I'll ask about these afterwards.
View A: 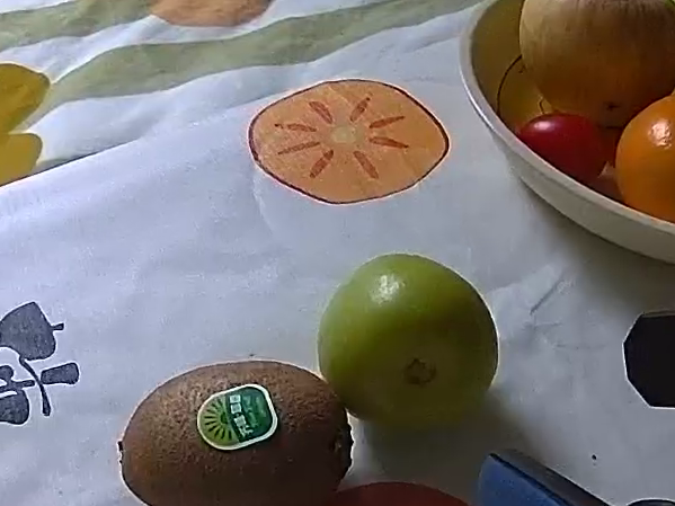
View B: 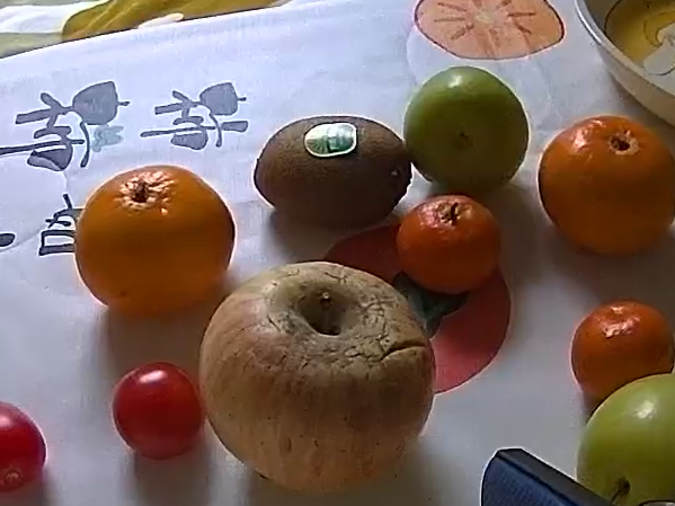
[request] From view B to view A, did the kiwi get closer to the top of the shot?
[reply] no
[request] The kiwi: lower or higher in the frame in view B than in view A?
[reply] higher
